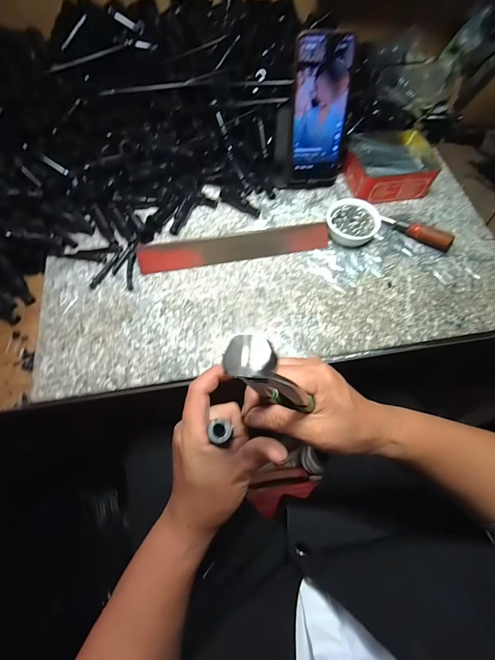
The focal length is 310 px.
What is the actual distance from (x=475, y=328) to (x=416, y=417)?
0.662 ft

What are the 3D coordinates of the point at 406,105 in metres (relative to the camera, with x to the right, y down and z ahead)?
(0.303, -0.428, 0.595)

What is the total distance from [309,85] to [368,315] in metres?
0.310

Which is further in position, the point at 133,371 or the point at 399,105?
the point at 399,105

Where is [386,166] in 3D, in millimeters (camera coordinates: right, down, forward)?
(216, -254, 484)

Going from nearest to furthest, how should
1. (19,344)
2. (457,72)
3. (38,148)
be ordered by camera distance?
(19,344)
(38,148)
(457,72)

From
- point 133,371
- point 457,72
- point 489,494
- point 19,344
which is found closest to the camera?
point 489,494

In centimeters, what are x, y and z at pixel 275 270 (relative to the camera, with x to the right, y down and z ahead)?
(3.9, -8.1, 42.8)

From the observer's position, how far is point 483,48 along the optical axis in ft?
1.746

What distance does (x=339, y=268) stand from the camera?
0.433 m

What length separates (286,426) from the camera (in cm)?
24.3

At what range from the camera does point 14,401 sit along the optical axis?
0.365 meters

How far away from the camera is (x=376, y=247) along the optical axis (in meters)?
0.456

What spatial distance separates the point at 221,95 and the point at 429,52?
48.1cm

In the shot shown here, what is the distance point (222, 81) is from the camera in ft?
1.561

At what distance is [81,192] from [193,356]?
0.311 metres

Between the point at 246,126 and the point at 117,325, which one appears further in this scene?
the point at 246,126

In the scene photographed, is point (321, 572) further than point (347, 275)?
No

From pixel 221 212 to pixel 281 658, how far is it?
47.5 cm

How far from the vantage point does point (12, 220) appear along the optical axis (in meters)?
0.414

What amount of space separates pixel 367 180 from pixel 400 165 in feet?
0.311

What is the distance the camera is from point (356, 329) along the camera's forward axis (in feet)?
1.289

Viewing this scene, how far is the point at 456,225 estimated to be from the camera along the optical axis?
0.482 meters
